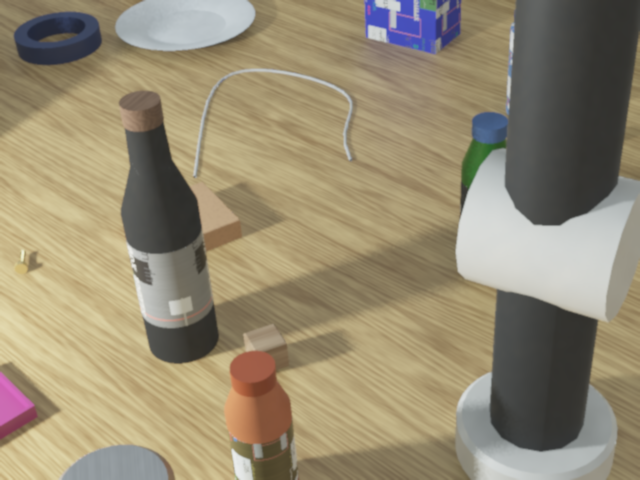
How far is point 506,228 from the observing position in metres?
0.600

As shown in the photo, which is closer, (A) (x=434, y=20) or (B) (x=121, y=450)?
(B) (x=121, y=450)

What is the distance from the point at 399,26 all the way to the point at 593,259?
75.2 centimetres

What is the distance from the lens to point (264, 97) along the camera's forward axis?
1.201 metres

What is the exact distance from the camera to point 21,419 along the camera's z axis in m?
0.793

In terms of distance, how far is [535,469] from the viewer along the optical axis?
0.689 metres

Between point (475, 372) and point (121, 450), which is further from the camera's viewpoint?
point (475, 372)

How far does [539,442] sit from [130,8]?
0.929 metres

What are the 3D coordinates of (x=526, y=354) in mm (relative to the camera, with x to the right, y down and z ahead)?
(132, 73, 652)

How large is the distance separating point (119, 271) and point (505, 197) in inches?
18.06

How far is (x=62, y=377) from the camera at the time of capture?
0.838 m

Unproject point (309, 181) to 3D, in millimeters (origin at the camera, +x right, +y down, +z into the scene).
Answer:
(-11, -60, 1052)

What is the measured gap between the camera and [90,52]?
1.319 metres

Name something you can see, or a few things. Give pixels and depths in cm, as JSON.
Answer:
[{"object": "plate", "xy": [183, 23], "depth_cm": 137.2}]

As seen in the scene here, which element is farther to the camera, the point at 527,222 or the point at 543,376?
the point at 543,376

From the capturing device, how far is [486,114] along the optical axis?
2.820 feet

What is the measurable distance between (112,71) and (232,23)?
0.587ft

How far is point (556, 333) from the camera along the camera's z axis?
0.635 metres
